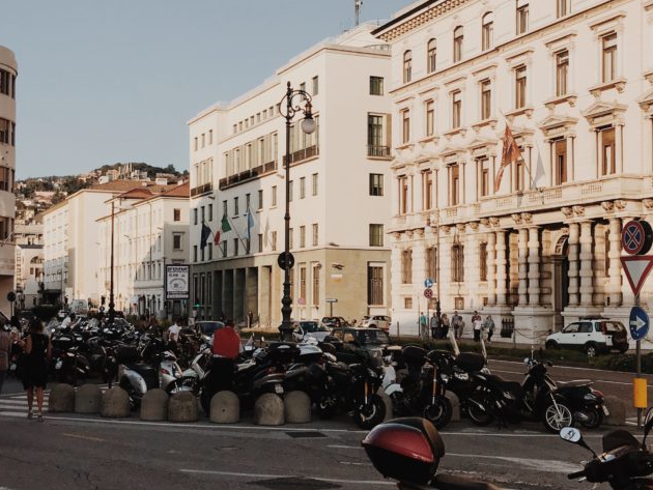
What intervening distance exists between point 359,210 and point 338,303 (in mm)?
6621

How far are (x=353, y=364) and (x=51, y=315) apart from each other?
58.9m

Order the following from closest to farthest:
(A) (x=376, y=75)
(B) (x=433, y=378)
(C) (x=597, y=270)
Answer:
(B) (x=433, y=378)
(C) (x=597, y=270)
(A) (x=376, y=75)

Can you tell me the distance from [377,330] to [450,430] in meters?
22.0

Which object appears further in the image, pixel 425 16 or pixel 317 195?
pixel 317 195

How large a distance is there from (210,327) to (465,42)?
2335 centimetres

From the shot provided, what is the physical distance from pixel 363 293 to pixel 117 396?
54.8 meters

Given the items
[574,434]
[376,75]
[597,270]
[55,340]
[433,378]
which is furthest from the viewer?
[376,75]

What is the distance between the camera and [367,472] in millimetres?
12437

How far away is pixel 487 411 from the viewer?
1706 cm

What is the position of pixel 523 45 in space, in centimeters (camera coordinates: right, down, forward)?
(975, -987, 5249)

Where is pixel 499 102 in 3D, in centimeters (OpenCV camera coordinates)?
(882, -731, 5447)

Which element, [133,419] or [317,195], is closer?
[133,419]

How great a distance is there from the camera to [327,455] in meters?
14.0

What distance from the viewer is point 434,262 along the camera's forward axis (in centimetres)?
6031

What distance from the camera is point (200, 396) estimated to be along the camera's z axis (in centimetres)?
2033

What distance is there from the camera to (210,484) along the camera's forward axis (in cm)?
1162

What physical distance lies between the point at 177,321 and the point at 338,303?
106ft

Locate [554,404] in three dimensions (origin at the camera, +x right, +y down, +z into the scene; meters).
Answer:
(3.49, 2.45, 16.57)

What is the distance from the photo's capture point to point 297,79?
254 ft

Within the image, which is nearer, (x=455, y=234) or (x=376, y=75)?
(x=455, y=234)

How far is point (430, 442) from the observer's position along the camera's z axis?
620 centimetres

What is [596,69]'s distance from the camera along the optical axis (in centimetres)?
4730
